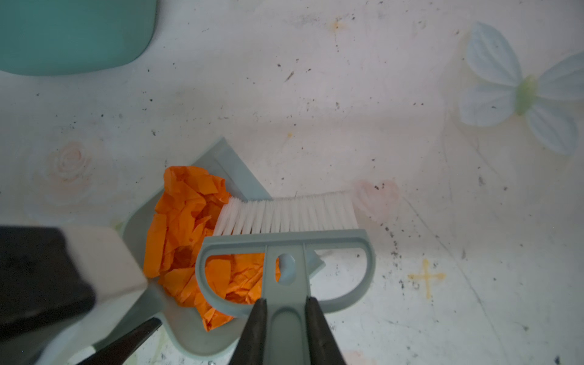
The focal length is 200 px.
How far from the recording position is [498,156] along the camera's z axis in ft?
0.52

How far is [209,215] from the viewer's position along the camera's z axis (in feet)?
0.51

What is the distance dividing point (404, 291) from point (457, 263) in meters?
0.04

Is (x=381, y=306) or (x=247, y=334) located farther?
(x=381, y=306)

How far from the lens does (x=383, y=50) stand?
177 mm

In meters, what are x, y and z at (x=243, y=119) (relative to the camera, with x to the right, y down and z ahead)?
(-0.038, -0.061, 0.183)

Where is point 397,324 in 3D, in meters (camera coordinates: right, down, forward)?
(0.084, 0.093, 0.154)

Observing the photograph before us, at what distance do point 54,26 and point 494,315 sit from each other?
0.37 m

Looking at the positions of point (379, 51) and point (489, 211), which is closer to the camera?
point (489, 211)

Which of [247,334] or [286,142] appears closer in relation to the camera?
[247,334]

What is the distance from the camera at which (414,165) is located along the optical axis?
0.540 ft

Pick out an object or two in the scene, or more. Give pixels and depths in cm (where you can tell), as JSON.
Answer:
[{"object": "orange paper scraps", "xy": [186, 202], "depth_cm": 15.2}, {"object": "white bristles", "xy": [284, 214], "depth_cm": 15.5}, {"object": "brush", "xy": [284, 236]}]

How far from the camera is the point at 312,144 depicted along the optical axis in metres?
0.17

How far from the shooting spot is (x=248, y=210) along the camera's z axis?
0.528ft

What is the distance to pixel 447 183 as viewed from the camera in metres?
0.16

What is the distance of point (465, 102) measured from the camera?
0.543 feet

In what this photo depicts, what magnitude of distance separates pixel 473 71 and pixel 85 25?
1.000 ft

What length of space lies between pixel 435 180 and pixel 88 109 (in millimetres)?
322
